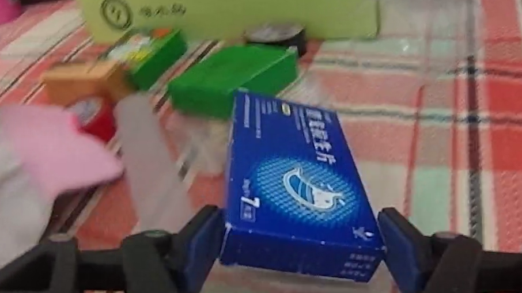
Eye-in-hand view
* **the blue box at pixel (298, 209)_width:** 46 millimeters.
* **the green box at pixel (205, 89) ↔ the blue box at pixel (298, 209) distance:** 138 millimeters.
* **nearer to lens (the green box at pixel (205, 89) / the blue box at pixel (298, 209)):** The blue box.
